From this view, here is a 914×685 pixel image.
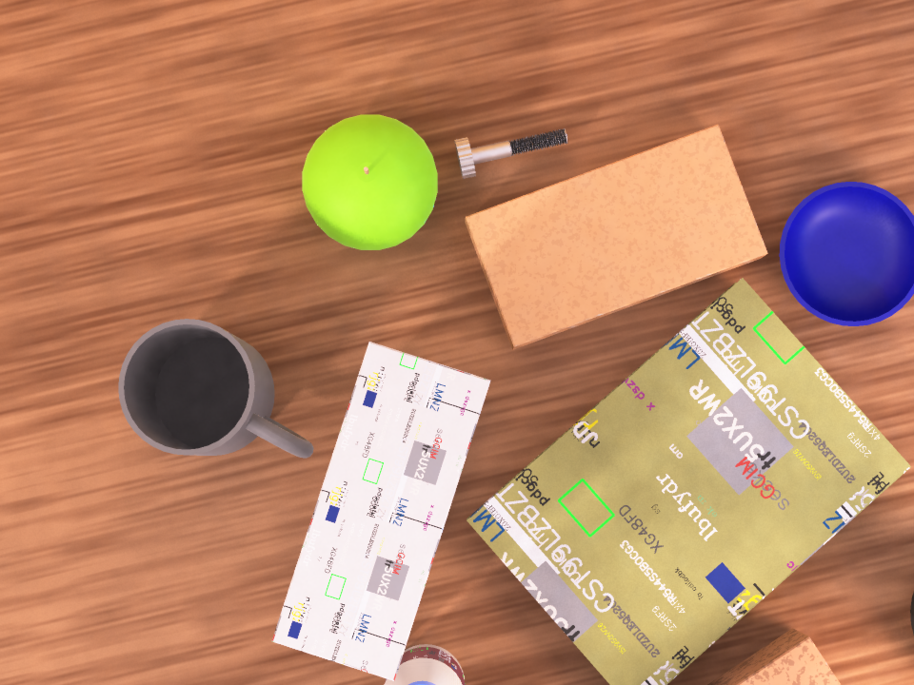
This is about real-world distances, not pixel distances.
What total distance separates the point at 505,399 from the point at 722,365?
13.0 cm

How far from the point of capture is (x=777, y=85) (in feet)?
3.461

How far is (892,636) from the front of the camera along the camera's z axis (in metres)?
1.032

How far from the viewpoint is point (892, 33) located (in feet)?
3.468

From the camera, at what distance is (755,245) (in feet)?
3.348

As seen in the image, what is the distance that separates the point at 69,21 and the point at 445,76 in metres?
0.231

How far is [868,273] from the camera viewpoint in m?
1.043

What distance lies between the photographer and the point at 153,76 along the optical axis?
1.055m

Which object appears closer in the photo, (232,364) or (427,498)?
(427,498)

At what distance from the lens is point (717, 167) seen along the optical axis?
40.30 inches

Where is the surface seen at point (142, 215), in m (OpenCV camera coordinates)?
(-0.190, -0.077, 1.050)

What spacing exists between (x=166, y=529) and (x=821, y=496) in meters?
0.387

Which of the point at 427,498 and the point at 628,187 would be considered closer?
the point at 427,498

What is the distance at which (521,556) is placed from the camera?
3.313 ft

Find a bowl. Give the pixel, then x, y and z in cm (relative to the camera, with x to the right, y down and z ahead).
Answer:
(849, 253), at (23.6, -5.3, 104.4)

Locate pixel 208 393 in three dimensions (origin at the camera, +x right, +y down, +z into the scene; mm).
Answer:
(-148, 30, 1038)

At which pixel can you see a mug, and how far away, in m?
(201, 392), 1.038 m

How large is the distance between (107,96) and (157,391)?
18.2 cm

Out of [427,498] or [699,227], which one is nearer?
[427,498]
